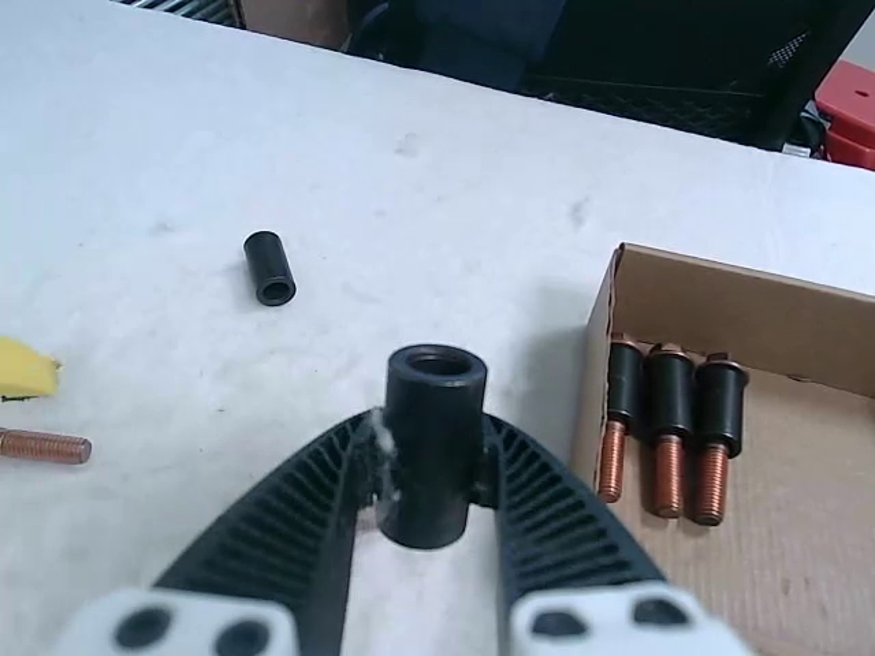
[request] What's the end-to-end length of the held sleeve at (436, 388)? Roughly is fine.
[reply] 4 cm
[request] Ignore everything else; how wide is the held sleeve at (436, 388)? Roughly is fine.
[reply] 2 cm
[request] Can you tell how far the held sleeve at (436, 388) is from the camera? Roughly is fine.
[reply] 12 cm
